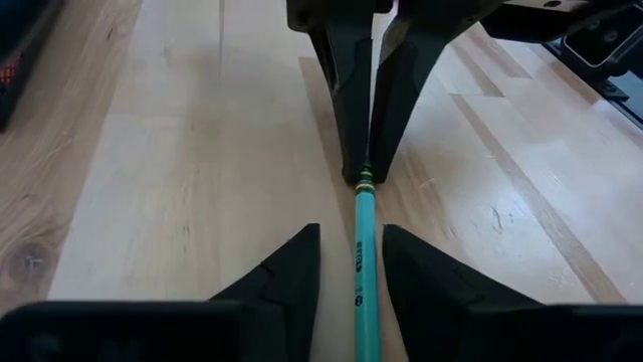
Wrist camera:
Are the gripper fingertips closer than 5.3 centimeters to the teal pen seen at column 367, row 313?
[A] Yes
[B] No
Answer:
A
